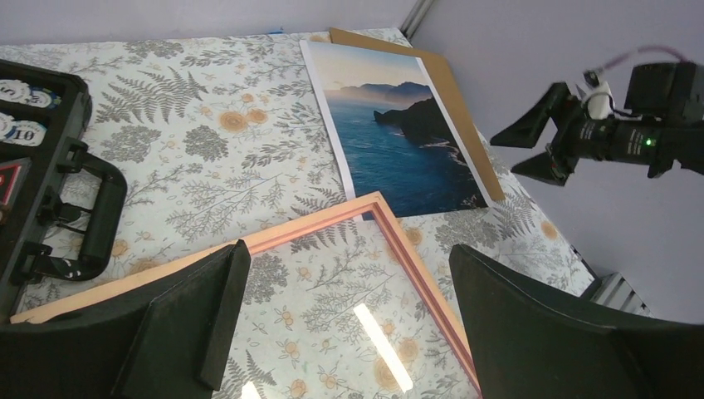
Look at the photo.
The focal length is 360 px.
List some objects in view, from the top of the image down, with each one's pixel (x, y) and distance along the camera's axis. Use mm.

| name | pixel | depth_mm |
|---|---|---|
| brown cardboard sheet | [438, 69] | 835 |
| seascape photo print | [389, 130] | 664 |
| black tool case | [36, 206] | 333 |
| wooden picture frame | [447, 321] | 497 |

